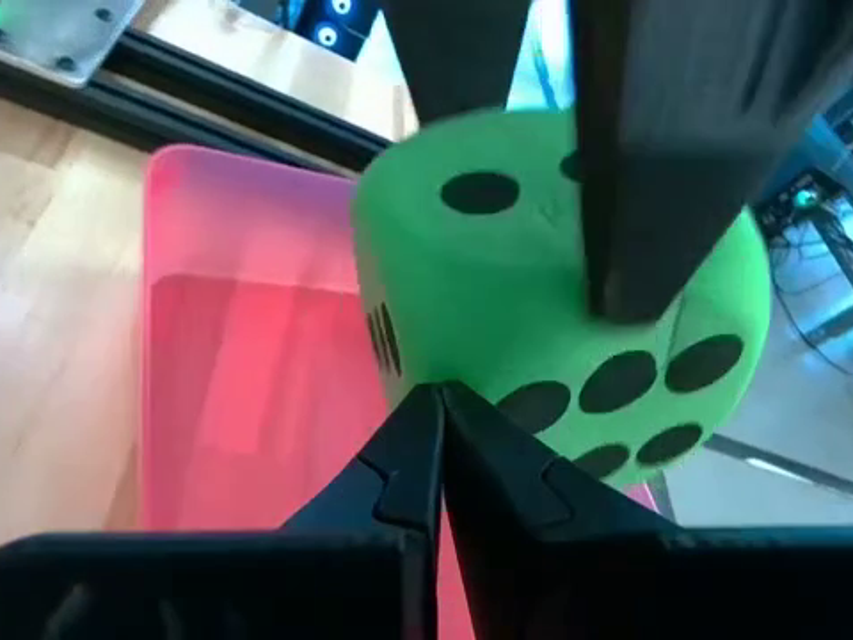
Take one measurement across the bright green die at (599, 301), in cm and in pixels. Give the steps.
Actual size ~ 8.9 cm
Opposite edges: (354, 213), (757, 358)
Size in pixels = sqrt((757 - 354)**2 + (358 - 213)**2) = 428 px
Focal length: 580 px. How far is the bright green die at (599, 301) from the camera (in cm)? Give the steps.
Distance from the camera = focal length * actual size / size in pixels = 580 * 8.9 / 428 = 12.1 cm
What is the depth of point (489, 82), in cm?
15.7
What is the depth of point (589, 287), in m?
0.10
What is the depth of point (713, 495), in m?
1.71
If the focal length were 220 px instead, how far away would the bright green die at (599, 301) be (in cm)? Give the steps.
Distance from the camera = focal length * actual size / size in pixels = 220 * 8.9 / 428 = 4.6 cm
